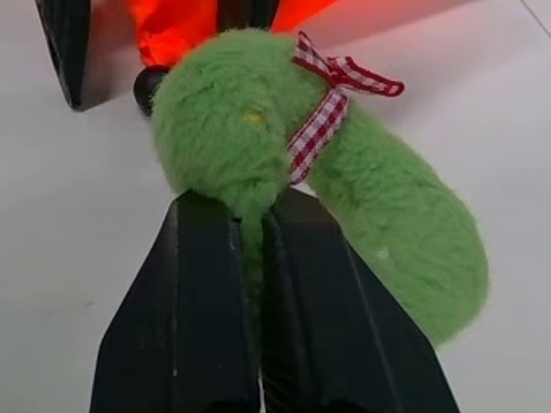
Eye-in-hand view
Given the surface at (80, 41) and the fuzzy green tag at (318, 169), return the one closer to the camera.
The fuzzy green tag at (318, 169).
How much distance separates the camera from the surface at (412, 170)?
~110 mm.
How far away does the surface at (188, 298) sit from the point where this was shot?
~68 mm.
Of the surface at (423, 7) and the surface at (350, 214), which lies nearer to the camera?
The surface at (350, 214).
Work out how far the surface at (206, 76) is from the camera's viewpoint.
~91 mm.
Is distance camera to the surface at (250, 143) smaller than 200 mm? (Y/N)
Y.
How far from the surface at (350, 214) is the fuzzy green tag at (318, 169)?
~9 mm.
